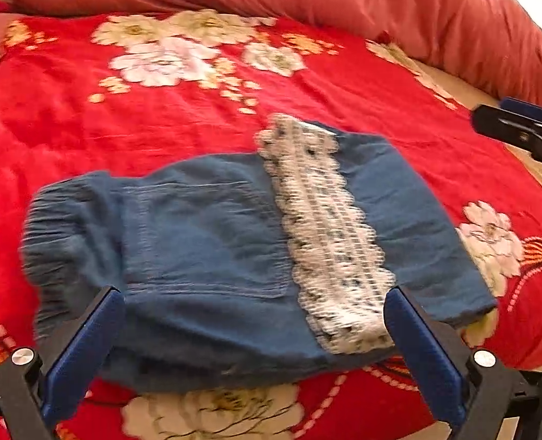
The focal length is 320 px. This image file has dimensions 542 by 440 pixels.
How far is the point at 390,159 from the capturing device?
32.6 centimetres

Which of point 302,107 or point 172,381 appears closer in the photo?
point 172,381

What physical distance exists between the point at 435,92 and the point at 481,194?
0.294 m

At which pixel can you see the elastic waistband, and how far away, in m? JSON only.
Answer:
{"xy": [54, 235], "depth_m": 0.155}

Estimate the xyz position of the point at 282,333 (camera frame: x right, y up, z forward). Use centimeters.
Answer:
(0.8, -6.8, 18.3)

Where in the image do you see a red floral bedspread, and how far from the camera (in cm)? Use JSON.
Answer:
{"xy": [96, 131], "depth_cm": 28.7}

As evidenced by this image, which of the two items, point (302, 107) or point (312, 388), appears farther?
point (302, 107)

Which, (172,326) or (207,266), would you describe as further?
(207,266)

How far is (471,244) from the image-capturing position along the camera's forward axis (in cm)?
28.4

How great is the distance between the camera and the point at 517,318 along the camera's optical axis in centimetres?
24.9

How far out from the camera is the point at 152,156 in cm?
27.7

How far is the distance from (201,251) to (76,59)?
0.399 metres

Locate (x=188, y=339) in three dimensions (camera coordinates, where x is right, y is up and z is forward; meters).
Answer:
(-0.041, -0.060, 0.149)

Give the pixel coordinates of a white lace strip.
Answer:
[325, 235]

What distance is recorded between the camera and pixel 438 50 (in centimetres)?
67.7

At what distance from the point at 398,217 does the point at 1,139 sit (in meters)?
0.399

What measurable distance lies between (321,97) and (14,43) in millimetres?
533

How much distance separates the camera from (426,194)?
29.3 centimetres

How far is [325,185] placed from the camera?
26.3cm

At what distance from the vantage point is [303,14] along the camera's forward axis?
60.0cm
